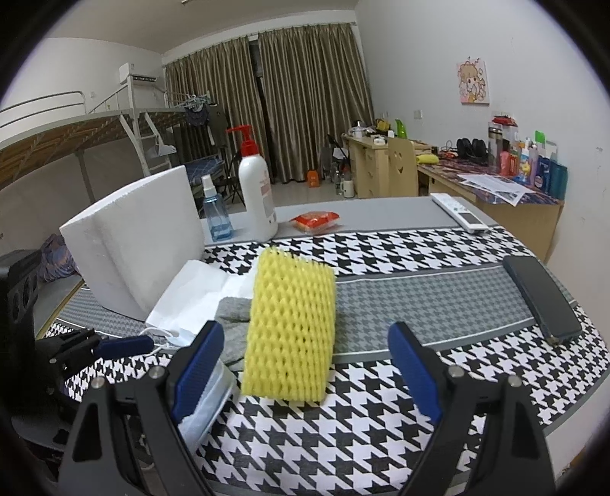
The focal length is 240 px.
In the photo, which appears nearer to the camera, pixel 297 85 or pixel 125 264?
pixel 125 264

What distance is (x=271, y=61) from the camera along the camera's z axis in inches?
104.60

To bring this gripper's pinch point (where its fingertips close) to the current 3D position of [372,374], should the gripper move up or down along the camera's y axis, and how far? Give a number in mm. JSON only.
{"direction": "down", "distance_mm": 60}

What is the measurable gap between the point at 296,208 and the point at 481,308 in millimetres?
422

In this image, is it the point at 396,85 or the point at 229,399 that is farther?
the point at 396,85

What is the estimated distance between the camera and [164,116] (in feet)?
6.76

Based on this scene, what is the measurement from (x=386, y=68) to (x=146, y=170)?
9.309 ft

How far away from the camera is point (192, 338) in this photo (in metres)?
0.20

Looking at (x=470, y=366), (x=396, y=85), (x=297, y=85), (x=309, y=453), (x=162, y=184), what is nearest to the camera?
(x=309, y=453)

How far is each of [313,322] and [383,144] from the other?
69.83 inches

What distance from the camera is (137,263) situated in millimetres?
232

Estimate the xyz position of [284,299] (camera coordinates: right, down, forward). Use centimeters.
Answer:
(-1.6, 2.9, 17.0)

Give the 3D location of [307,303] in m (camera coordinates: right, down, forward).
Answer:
(0.001, 0.033, 0.177)

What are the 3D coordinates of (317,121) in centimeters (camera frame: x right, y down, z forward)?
(17.9, -219.6, 323.8)

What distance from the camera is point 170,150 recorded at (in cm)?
167.8

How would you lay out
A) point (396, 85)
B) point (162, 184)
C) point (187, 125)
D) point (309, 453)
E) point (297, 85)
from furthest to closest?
point (187, 125)
point (297, 85)
point (396, 85)
point (162, 184)
point (309, 453)

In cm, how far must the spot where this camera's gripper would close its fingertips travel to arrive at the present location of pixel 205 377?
6.4

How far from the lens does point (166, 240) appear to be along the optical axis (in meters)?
0.28

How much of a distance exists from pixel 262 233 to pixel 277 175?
148.25 inches

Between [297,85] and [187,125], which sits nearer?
[297,85]

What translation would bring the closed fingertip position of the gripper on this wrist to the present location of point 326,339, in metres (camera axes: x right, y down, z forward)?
(0.015, 0.025, 0.044)

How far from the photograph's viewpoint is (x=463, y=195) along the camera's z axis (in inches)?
23.60

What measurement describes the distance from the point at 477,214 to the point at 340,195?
2.57 m

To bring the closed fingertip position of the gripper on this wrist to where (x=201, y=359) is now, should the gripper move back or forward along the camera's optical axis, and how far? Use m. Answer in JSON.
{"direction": "back", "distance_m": 0.044}

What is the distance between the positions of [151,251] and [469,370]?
14.84 inches

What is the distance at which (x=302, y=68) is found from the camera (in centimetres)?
275.2

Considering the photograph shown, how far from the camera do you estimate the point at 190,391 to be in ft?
0.23
